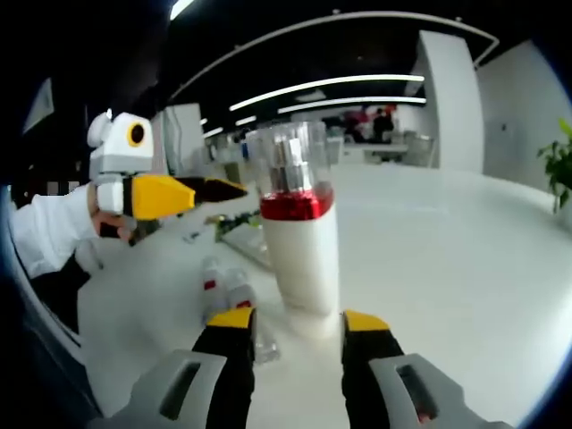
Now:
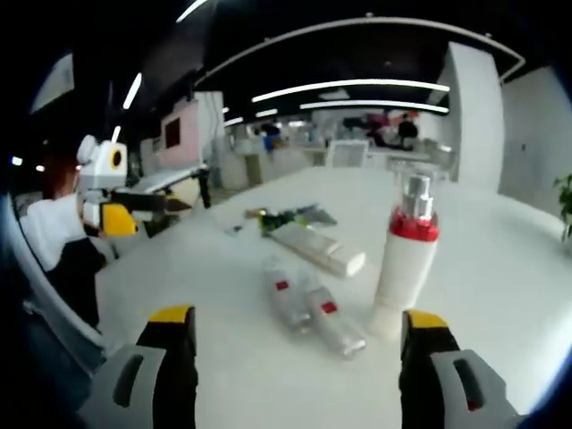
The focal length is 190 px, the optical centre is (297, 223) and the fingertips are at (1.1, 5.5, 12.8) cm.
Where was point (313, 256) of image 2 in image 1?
[254, 256]
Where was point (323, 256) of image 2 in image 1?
[259, 254]
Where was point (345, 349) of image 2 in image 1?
[257, 354]
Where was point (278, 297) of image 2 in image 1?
[203, 297]
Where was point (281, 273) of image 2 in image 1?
[212, 273]
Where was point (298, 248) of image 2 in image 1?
[243, 249]
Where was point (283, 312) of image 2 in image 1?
[205, 313]
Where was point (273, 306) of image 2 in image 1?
[202, 307]
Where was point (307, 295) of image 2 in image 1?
[228, 294]
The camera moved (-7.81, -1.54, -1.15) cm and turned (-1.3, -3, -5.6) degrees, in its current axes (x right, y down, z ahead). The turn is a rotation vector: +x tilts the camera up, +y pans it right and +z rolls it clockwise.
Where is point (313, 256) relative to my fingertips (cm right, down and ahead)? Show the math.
Match in image 1: (254, 256)
Lens distortion: small
With the camera's turn undone = (254, 256) rotated by (1.3, 3, 5.6) degrees = (262, 247)
Disparity in x = 262 - 313 = -51 px
Pixels from centre = 262 - 297 = -35 px
Depth = (focal length × move right - pixels from centre × move ahead) / disparity = (190 × (-7.81) - (-35) × (-1.15)) / (-51) = (-1483.9 - 40.25) / (-51) = -1524.15 / (-51) = 29.9 cm
Right of the camera = (x - centre x) × depth / focal length = (313 - 297) × 29.9 / 190 = 2.5 cm
Down from the camera = (y - centre y) × depth / focal length = (256 - 223) × 29.9 / 190 = 5.2 cm
From the fingertips = (right, down, depth) - fingertips = (2.5, 5.2, 29.9) - (1.1, 5.5, 12.8) = (1.4, -0.3, 17.1) cm
Between the fingers? no
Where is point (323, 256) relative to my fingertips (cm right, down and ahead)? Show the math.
Match in image 1: (259, 254)
Lens distortion: small
With the camera's turn undone = (259, 254) rotated by (1.3, 3, 5.6) degrees = (267, 246)
Disparity in x = 267 - 323 = -56 px
Pixels from centre = 267 - 297 = -30 px
Depth = (focal length × move right - pixels from centre × move ahead) / disparity = (190 × (-7.81) - (-30) × (-1.15)) / (-56) = (-1483.9 - 34.5) / (-56) = -1518.4 / (-56) = 27.1 cm
Right of the camera = (x - centre x) × depth / focal length = (323 - 297) × 27.1 / 190 = 3.7 cm
Down from the camera = (y - centre y) × depth / focal length = (256 - 223) × 27.1 / 190 = 4.7 cm
From the fingertips = (right, down, depth) - fingertips = (3.7, 4.7, 27.1) - (1.1, 5.5, 12.8) = (2.6, -0.8, 14.3) cm
Between the fingers? no
